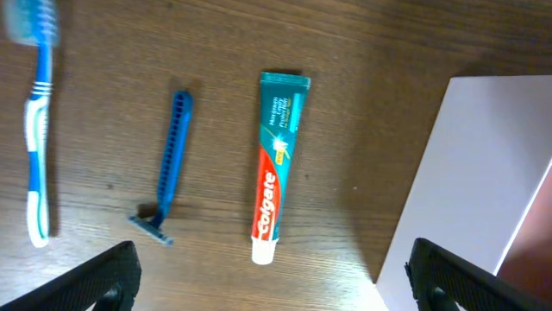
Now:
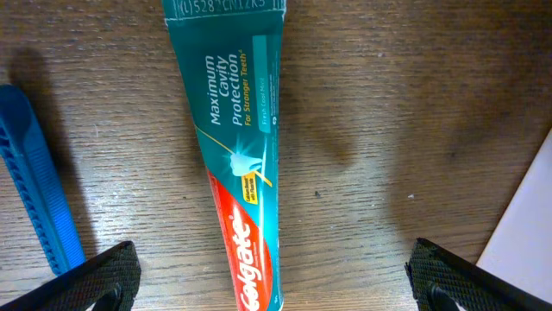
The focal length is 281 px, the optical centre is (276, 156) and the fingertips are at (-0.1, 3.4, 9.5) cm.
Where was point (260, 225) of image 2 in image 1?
[280, 177]
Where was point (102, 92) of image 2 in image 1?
[221, 103]
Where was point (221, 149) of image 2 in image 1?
[270, 136]
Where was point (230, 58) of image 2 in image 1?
[284, 99]
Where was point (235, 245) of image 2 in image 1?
[264, 188]
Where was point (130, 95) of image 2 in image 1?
[233, 107]
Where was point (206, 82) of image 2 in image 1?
[271, 107]
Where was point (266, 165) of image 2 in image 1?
[289, 147]
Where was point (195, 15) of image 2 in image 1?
[273, 81]
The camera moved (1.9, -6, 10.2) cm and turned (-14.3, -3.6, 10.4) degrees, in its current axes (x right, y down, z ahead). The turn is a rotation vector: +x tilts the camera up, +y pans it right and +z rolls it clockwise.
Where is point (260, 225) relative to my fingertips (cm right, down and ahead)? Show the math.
Match in image 1: (280, 177)
Lens distortion: small
Without the rotation = (280, 177) rotated by (14.3, 3.6, -10.4) degrees = (295, 104)
Disparity in y = 104 - 225 = -121 px
Pixels from centre = 104 - 156 = -52 px
Depth = (focal length * move down - pixels from centre * move ahead) / disparity = (281 * (-6) - (-52) * 10.2) / (-121) = (-1686 - (-530.4)) / (-121) = -1155.6 / (-121) = 9.6 cm
Right of the camera = (x - centre x) * depth / focal length = (260 - 276) * 9.6 / 281 = -0.5 cm
Down from the camera = (y - centre y) * depth / focal length = (225 - 156) * 9.6 / 281 = 2.4 cm
From the fingertips = (right, down, depth) - fingertips = (-0.5, 2.4, 9.6) - (-0.1, 3.4, 9.5) = (-0.4, -1.0, 0.1) cm
Is that point where the fingertips would close? maybe
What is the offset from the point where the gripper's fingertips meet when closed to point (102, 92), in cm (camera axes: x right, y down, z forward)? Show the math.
Match in image 1: (221, 103)
Lens distortion: small
Without the rotation = (221, 103) rotated by (14.3, 3.6, -10.4) degrees = (220, 37)
Disparity in x = 220 - 102 = 118 px
Pixels from centre = 220 - 276 = -56 px
Depth = (focal length * move right - pixels from centre * move ahead) / disparity = (281 * 1.9 - (-56) * 10.2) / 118 = (533.9 - (-571.2)) / 118 = 1105.1 / 118 = 9.4 cm
Right of the camera ~ -6.0 cm
Down from the camera ~ -2.2 cm
From the fingertips = (right, down, depth) - fingertips = (-6.0, -2.2, 9.4) - (-0.1, 3.4, 9.5) = (-5.9, -5.6, -0.1) cm
Is that point where the fingertips would close? no
